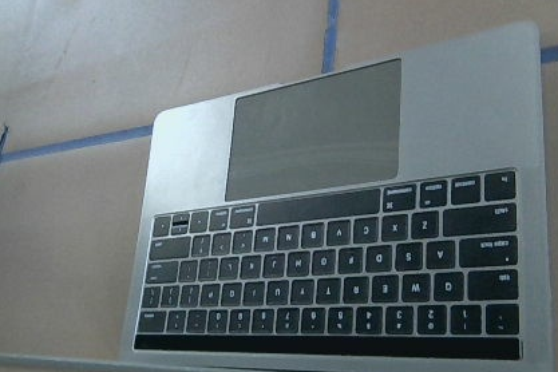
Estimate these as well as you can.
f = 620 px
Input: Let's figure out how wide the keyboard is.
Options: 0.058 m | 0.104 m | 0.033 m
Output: 0.104 m
